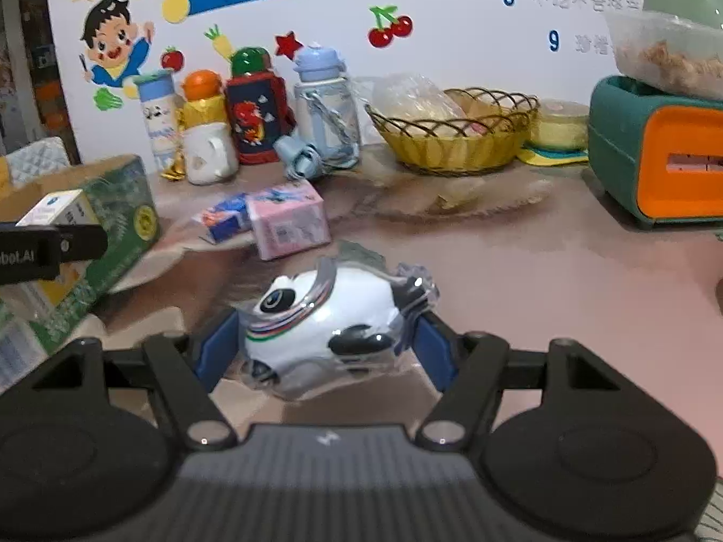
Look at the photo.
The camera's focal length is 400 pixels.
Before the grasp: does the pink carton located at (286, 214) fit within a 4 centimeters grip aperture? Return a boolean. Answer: False
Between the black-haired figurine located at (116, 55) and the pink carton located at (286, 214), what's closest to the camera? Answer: The pink carton
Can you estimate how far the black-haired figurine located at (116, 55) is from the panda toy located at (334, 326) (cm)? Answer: 81.6 centimeters
